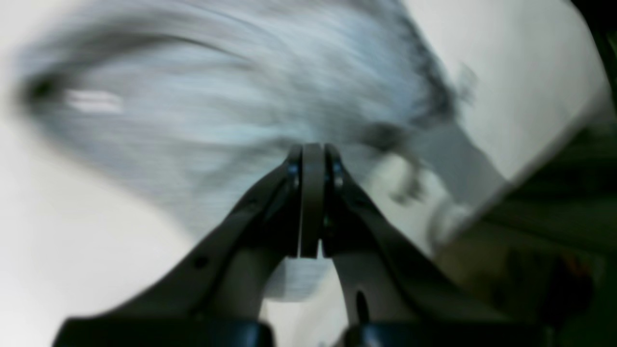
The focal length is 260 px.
The picture puts the spot at pixel (419, 14) at a depth of 27 centimeters.
The picture puts the spot at pixel (451, 158) at a depth of 27 centimeters.
The picture puts the spot at pixel (145, 265) at a depth of 16 centimeters.
The picture puts the spot at pixel (312, 323) at a depth of 20 centimeters.
The picture puts the spot at pixel (447, 166) at a depth of 27 centimeters.
The picture puts the spot at pixel (154, 257) at a depth of 16 centimeters.
Measured from the camera, the spot at pixel (307, 309) is 20 centimeters away.
